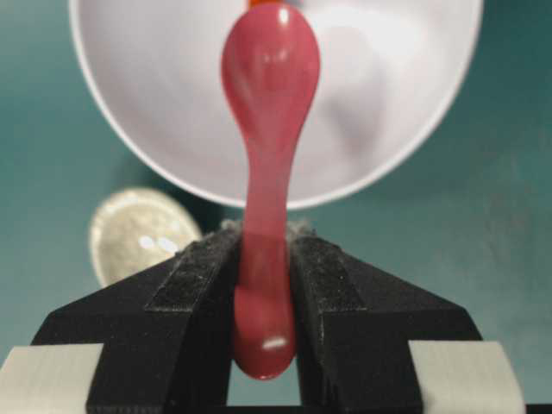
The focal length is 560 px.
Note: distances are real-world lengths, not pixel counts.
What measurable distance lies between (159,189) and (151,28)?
89 millimetres

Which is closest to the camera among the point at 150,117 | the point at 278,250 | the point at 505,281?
the point at 278,250

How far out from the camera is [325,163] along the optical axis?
0.807ft

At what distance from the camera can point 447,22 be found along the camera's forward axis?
0.215 meters

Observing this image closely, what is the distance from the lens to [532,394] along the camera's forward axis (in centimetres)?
30.1

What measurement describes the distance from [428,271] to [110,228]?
16.8 centimetres

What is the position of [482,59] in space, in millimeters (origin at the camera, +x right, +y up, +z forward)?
(98, 73, 262)

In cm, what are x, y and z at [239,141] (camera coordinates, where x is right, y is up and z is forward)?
(-1.5, 3.4, 26.1)

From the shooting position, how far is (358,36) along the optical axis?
0.257 m

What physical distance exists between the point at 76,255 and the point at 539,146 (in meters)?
0.259

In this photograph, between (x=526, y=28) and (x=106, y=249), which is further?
(x=106, y=249)

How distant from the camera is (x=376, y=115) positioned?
246 millimetres

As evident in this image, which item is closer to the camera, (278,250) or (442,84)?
(278,250)

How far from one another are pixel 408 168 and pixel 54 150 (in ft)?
0.640

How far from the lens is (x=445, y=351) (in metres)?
0.079

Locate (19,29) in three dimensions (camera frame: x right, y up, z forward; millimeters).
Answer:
(-137, 100, 302)

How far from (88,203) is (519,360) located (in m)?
0.252

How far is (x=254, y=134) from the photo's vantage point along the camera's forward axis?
168 mm

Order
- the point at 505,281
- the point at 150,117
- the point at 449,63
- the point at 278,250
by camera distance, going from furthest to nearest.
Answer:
1. the point at 505,281
2. the point at 150,117
3. the point at 449,63
4. the point at 278,250

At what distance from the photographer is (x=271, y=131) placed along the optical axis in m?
0.168

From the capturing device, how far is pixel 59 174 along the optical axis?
32.0 cm

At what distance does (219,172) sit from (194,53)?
63 millimetres

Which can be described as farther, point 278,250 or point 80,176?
point 80,176
